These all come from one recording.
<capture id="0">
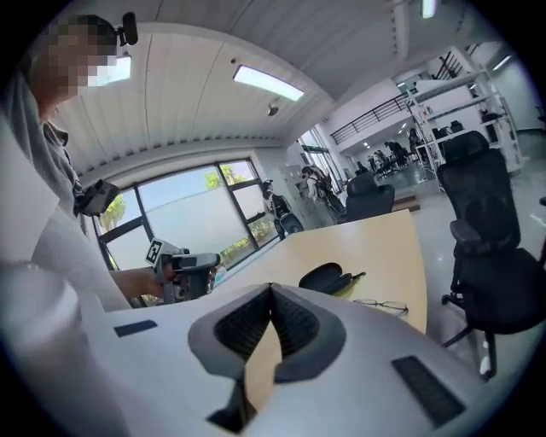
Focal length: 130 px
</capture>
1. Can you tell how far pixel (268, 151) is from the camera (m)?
3.12
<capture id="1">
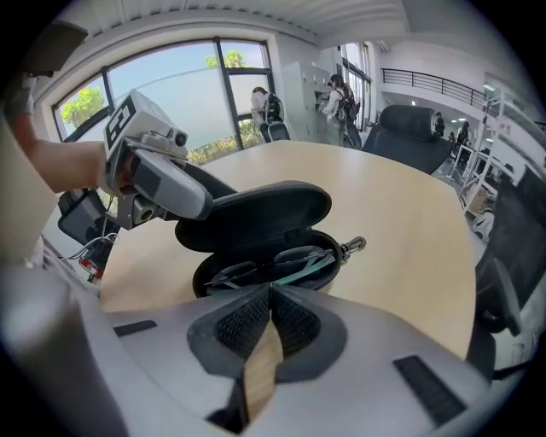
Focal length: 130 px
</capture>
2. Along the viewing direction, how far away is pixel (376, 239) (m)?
0.16
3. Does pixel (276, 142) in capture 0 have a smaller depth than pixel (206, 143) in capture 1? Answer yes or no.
no
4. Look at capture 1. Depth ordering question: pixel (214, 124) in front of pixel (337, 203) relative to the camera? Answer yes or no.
no
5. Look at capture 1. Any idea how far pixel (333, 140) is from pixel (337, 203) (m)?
2.16
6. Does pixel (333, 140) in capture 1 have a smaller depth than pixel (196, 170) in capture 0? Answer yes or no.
yes
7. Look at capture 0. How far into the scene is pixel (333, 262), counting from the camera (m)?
0.50
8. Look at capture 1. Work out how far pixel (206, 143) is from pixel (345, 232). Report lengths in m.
2.33
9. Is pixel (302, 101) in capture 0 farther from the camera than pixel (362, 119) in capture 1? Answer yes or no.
no
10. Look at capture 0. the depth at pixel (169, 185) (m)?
1.90
